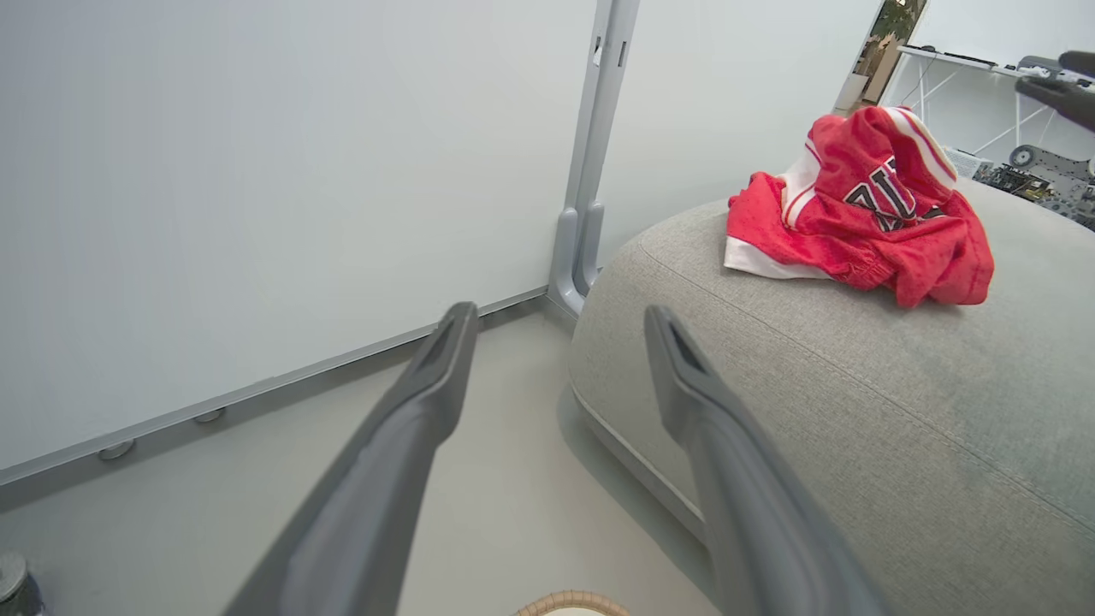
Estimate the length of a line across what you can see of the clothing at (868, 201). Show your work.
True size ≈ 14.9 cm
Edges: (850, 285), (889, 108)
Size in pixels = √((889 - 850)² + (285 - 108)²) = 181 px
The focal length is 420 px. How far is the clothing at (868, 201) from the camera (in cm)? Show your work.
Distance from the camera = focal length × true size / size in pixels = 420 × 14.9 / 181 = 34.6 cm
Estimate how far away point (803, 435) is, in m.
0.331
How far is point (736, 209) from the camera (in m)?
0.417
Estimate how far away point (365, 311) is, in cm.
58.8
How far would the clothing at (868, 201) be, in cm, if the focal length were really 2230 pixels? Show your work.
Distance from the camera = focal length × true size / size in pixels = 2230 × 14.9 / 181 = 183.6 cm
